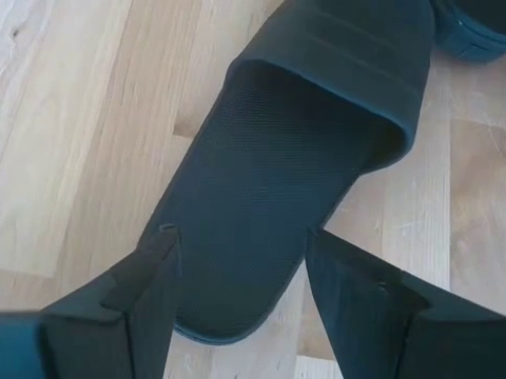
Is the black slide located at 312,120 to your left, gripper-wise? no
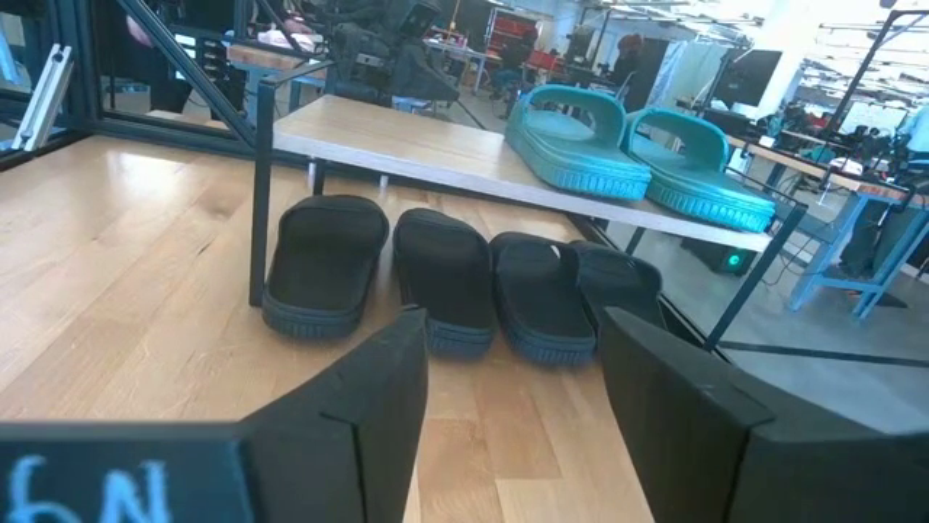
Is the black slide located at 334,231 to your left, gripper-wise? yes
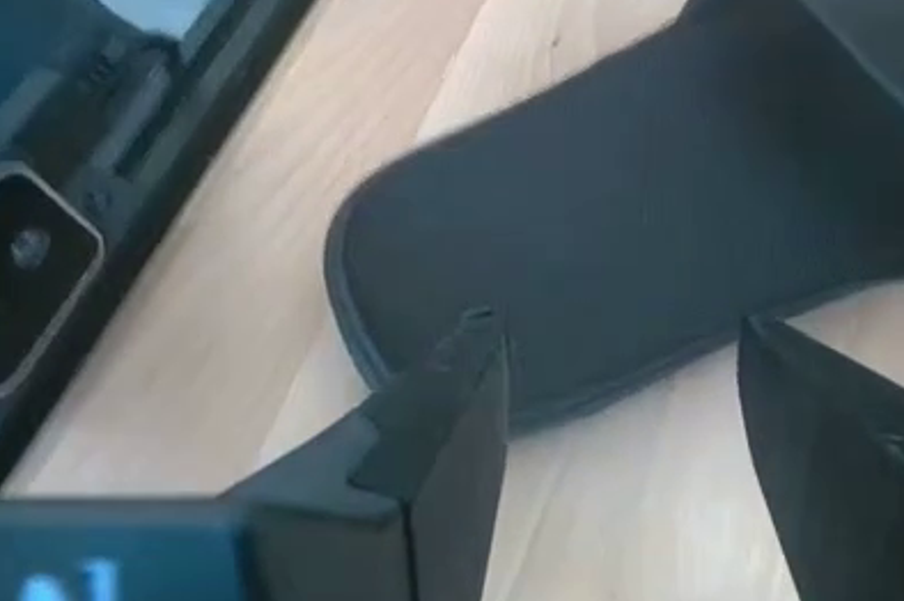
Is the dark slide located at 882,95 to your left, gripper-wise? no
